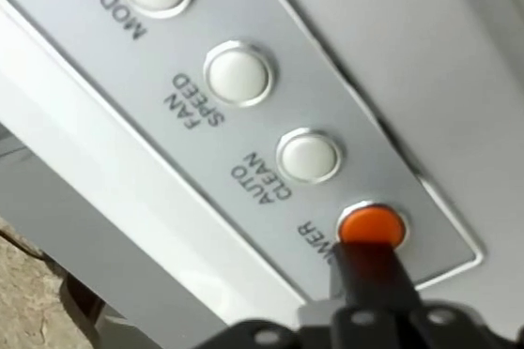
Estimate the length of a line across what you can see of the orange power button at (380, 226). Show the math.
Actual size ≈ 1.6 cm
Opposite edges: (340, 221), (406, 230)
Size in pixels = √((406 − 340)² + (230 − 221)²) = 67 px
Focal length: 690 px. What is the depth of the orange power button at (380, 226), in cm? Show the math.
Depth = focal length × actual size ÷ size in pixels = 690 × 1.6 ÷ 67 = 16.5 cm
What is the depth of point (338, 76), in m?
0.146
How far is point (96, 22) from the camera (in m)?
0.144
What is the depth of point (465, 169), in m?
0.157
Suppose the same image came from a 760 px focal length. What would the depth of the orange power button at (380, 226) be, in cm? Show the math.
Depth = focal length × actual size ÷ size in pixels = 760 × 1.6 ÷ 67 = 18.1 cm
